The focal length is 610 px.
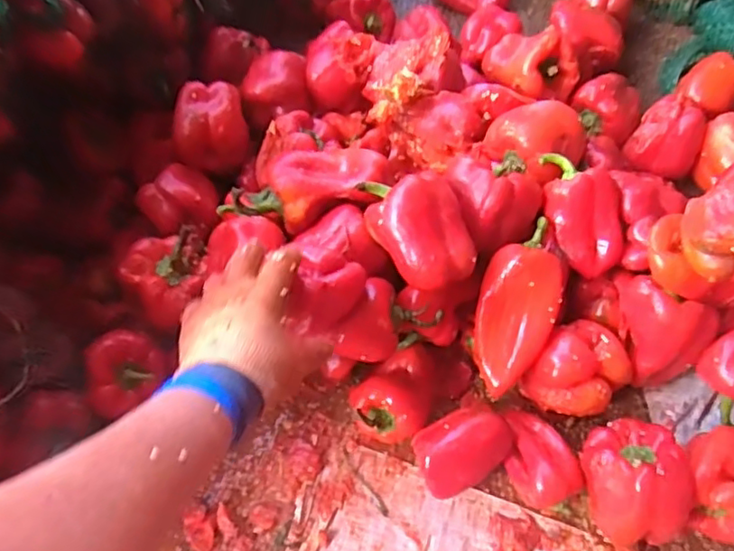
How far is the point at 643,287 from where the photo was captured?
62.3cm

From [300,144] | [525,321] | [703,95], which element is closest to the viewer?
[525,321]

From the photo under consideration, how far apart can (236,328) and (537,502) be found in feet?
1.165

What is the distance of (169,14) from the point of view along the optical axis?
754 mm

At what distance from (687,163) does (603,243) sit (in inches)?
9.42

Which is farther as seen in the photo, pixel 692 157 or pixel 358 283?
pixel 692 157

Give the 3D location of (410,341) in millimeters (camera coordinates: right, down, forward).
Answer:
(49, 74, 680)

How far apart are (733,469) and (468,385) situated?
0.278 meters

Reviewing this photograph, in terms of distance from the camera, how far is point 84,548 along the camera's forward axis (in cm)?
26.7

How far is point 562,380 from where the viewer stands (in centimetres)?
61.2

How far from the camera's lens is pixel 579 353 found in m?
0.616

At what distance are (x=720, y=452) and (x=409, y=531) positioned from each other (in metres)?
0.318

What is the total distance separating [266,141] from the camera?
2.378 ft

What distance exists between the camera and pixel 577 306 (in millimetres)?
662

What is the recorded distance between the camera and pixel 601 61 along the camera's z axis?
856 mm

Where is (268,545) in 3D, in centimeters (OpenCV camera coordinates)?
(-10.0, 27.4, 62.8)

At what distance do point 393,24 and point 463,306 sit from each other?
1.599 ft

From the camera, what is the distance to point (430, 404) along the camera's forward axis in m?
0.676

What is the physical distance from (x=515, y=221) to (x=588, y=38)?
382 millimetres

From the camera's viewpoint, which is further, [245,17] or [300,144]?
[245,17]

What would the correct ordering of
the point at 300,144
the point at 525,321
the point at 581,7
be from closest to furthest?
the point at 525,321, the point at 300,144, the point at 581,7

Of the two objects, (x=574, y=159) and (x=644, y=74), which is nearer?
(x=574, y=159)

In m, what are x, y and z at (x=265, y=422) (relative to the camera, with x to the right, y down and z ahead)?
(-0.113, 0.165, 0.692)
